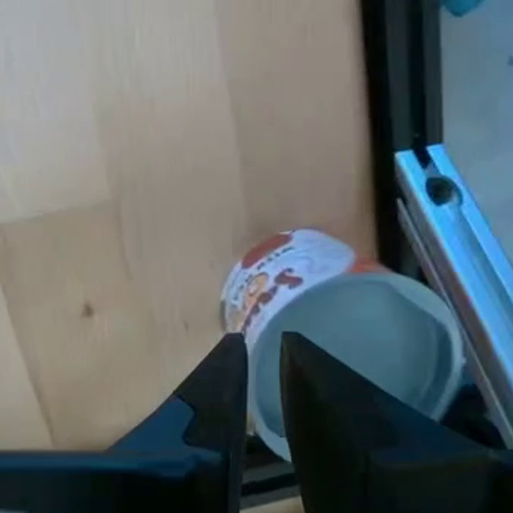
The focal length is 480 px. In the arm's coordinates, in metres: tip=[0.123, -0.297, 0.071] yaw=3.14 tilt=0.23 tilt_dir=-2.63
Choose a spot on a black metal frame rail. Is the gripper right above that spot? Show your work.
Black metal frame rail: at (383, 133)
Where the gripper would land: (199, 275)
Error right in the picture ≈ 0.067 m
Error up in the picture ≈ 0.052 m
Picture right, in the arm's axes = (cos(yaw), sin(yaw)) = (cos(3.14), sin(3.14)) = (-1.000, 0.002)
Picture up, in the arm's axes = (-sin(yaw), cos(yaw)) = (-0.002, -1.000)
Move = error right × picture right + error up × picture up = 0.067 × (-1.000, 0.002) + 0.052 × (-0.002, -1.000) = (-0.067, -0.052) m
Target = tip + move = (0.123, -0.297) + (-0.067, -0.052) = (0.056, -0.349) m
Distance to move = √((-0.067)² + (-0.052)²) = 0.085 m
Lined up (within 0.02 m)? 0.085 ≥ 0.02, so no
